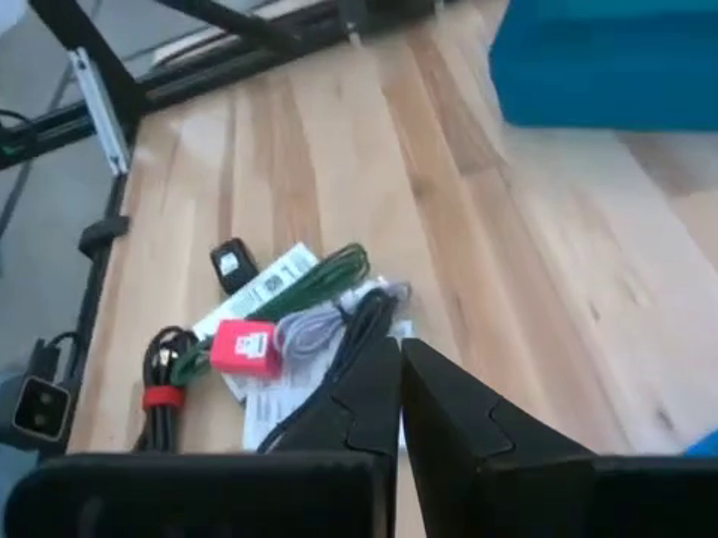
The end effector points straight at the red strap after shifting 150mm to the left and 153mm down.
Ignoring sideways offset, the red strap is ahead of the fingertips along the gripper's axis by 204mm.
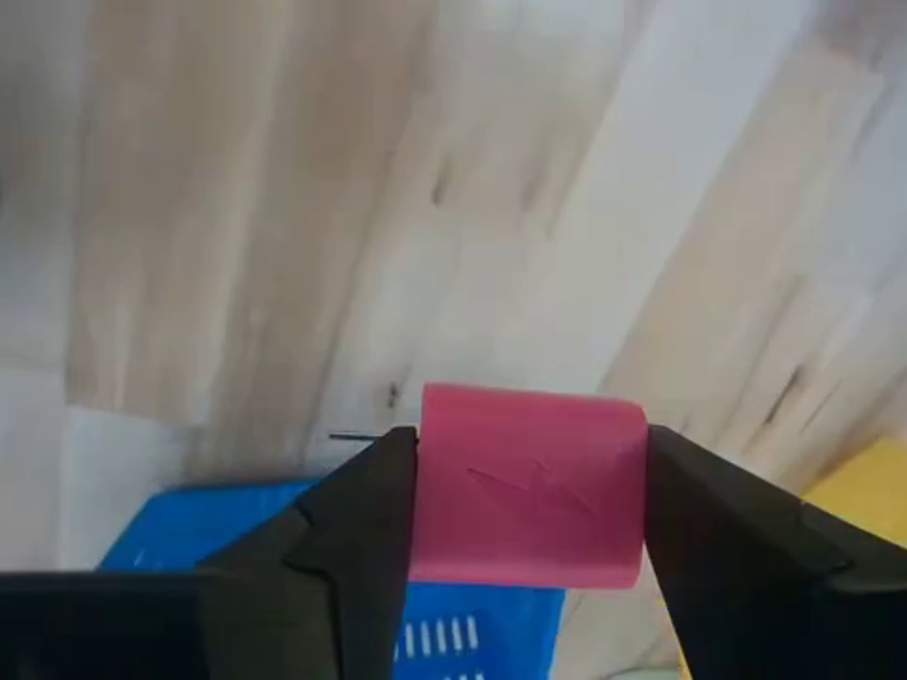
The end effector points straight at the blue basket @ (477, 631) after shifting 7mm to the left and 160mm down.
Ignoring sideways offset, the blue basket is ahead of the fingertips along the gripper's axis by 114mm.
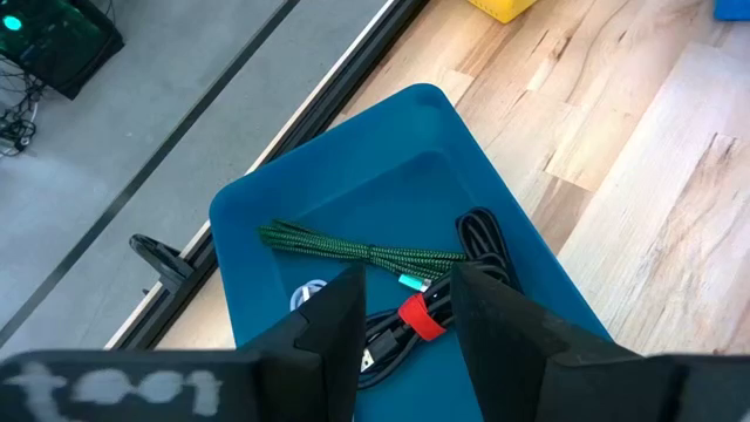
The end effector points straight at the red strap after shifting 11mm to the right and 80mm down.
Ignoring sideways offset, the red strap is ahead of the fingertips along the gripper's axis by 103mm.
